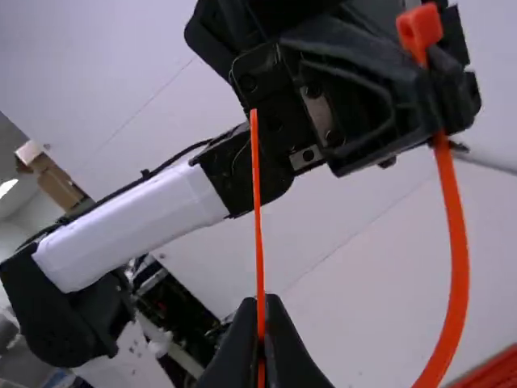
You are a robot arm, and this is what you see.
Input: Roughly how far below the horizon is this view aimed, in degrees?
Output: 14
